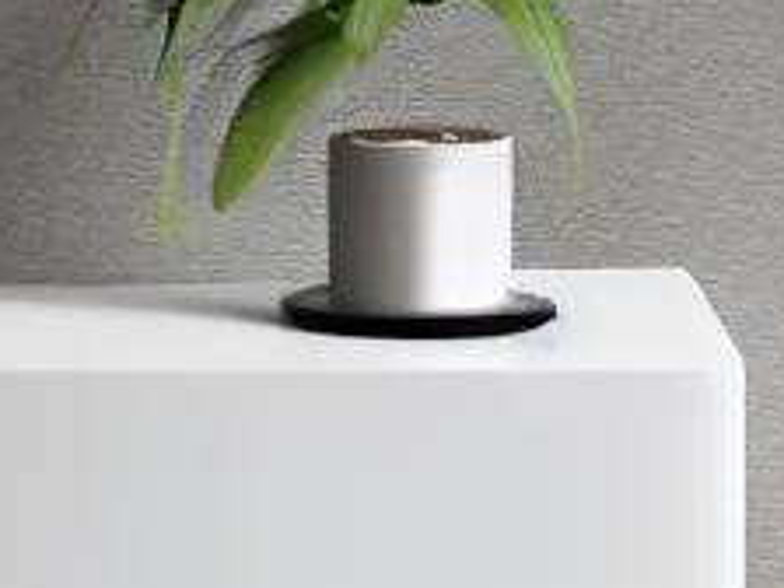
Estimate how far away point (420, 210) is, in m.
2.039
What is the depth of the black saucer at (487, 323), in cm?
202.1
